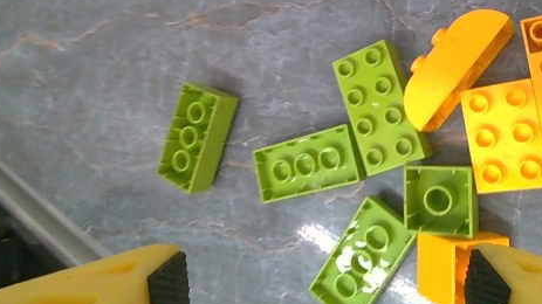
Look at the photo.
Sweeping left in the camera image, does the gripper travel toward or away from the orange lego at pixel (466, 48)?
A. toward
B. away from
B.
Scanning the image from left to right, is the orange lego at pixel (466, 48) passed before the green brick at pixel (370, 250)?
A. no
B. yes
A.
If the photo were rotated 90 degrees clockwise, which would be further right: the green brick at pixel (370, 250) or the orange lego at pixel (466, 48)?
A. the orange lego
B. the green brick
A.
